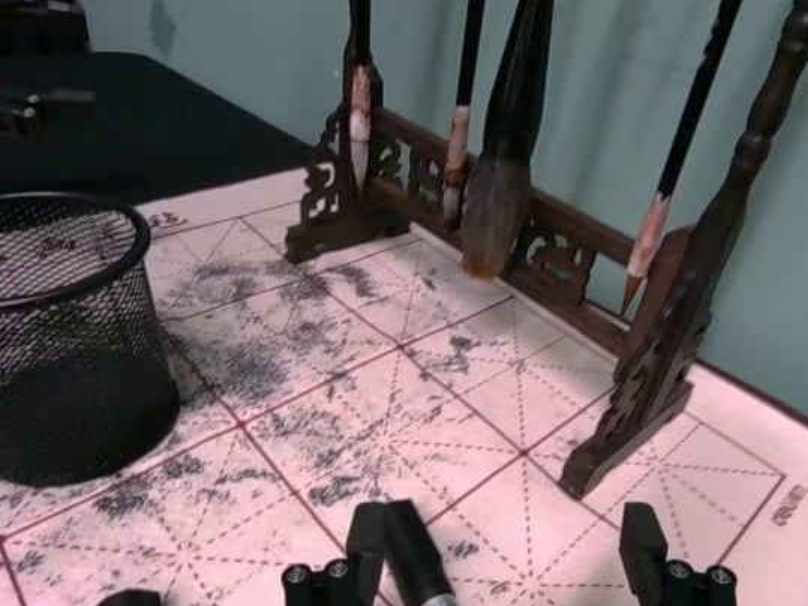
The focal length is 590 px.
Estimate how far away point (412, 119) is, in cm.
49.7
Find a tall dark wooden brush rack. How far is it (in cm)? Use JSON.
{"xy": [661, 348], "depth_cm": 26.1}
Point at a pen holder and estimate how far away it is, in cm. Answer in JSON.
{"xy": [68, 336], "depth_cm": 21.9}
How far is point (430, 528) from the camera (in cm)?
26.1
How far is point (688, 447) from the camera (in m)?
0.319
